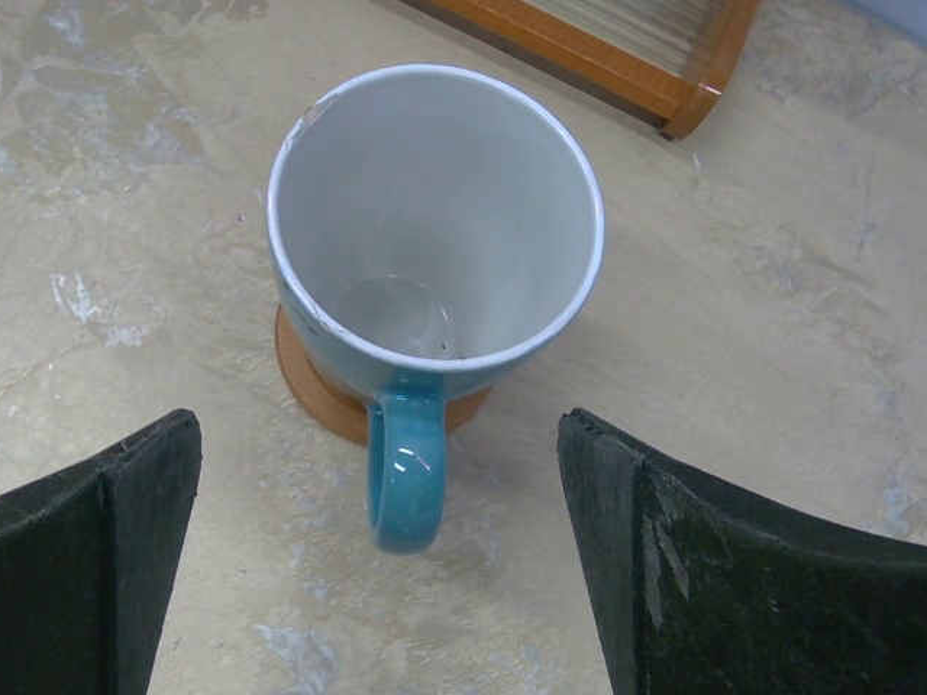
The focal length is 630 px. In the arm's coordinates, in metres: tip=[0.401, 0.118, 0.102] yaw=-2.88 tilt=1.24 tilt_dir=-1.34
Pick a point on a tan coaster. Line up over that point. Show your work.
Tan coaster: at (333, 406)
Where the gripper would land: (376, 426)
Error right in the picture ≈ -0.010 m
Error up in the picture ≈ 0.026 m
Picture right, in the arm's axes = (cos(yaw), sin(yaw)) = (cos(-2.88), sin(-2.88)) = (-0.966, -0.259)
Picture up, in the arm's axes = (-sin(yaw), cos(yaw)) = (0.259, -0.966)
Move = error right * picture right + error up * picture up = -0.010 * (-0.966, -0.259) + 0.026 * (0.259, -0.966) = (0.016, -0.023) m
New position = tip + move = (0.401, 0.118) + (0.016, -0.023) = (0.417, 0.095) m
Distance to move = sqrt(0.016^2 + (-0.023)^2) = 0.028 m
Already lined up (within 0.02 m)? 0.028 >= 0.02, so no
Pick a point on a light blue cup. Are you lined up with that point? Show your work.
Light blue cup: at (435, 209)
Where the gripper would land: (376, 426)
Error right in the picture ≈ 0.021 m
Error up in the picture ≈ 0.077 m
Picture right, in the arm's axes = (cos(yaw), sin(yaw)) = (cos(-2.88), sin(-2.88)) = (-0.966, -0.259)
Picture up, in the arm's axes = (-sin(yaw), cos(yaw)) = (0.259, -0.966)
Move = error right * picture right + error up * picture up = 0.021 * (-0.966, -0.259) + 0.077 * (0.259, -0.966) = (0.000, -0.080) m
New position = tip + move = (0.401, 0.118) + (0.000, -0.080) = (0.401, 0.038) m
Distance to move = sqrt(0.000^2 + (-0.080)^2) = 0.080 m
Lined up (within 0.02 m)? 0.080 >= 0.02, so no
